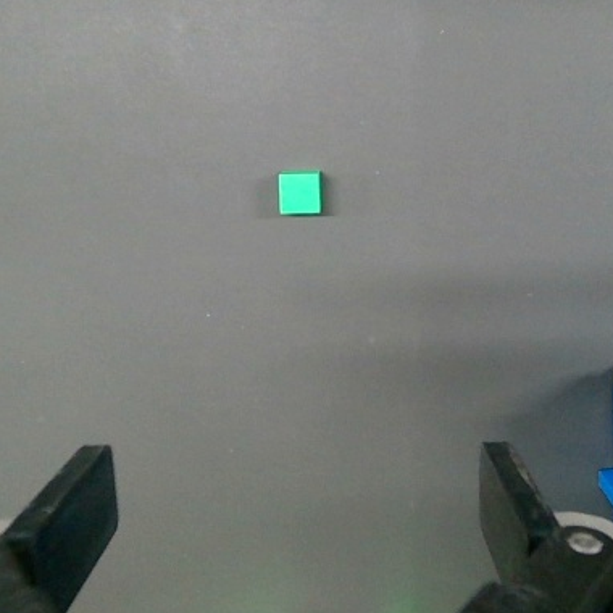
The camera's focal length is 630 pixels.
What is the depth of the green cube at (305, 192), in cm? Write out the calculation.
Actual size ≈ 4.0 cm
Edge pixels: (278, 192), (321, 192)
Size in pixels = 321 - 278 = 43 px
Depth = focal length · actual size / size in pixels = 630 · 4.0 / 43 = 58.6 cm
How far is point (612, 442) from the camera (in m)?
0.626
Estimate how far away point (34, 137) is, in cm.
57.6
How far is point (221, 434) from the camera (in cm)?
63.1
